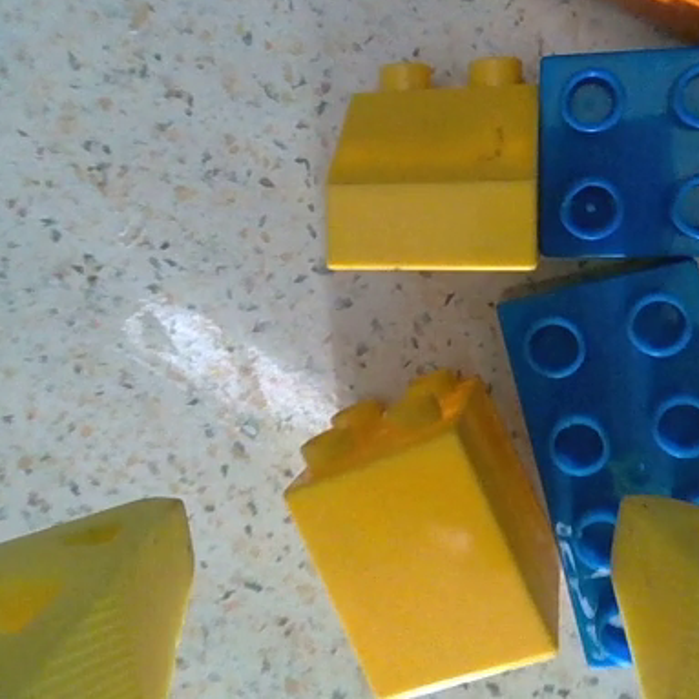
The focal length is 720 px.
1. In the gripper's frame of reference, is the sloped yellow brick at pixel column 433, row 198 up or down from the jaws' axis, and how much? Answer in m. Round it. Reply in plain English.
The gripper's vertical error to the sloped yellow brick at pixel column 433, row 198, expressed in its own frame, is 0.04 meters up.
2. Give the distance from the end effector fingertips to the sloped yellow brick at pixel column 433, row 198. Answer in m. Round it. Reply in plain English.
From the fingertips, the distance to the sloped yellow brick at pixel column 433, row 198 comes to 0.05 meters.
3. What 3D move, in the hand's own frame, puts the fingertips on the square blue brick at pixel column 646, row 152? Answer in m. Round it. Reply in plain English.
In the tool frame, the offset from the fingertips to the square blue brick at pixel column 646, row 152 is 0.04 meters right, 0.04 meters up and 0.04 meters forward.
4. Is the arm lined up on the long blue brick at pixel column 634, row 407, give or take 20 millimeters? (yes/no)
No
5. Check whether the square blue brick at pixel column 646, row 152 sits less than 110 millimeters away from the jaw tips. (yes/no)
Yes
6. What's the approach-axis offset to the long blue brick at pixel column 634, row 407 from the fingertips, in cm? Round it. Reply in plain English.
To be level with the long blue brick at pixel column 634, row 407, the gripper must still advance 2 centimeters.
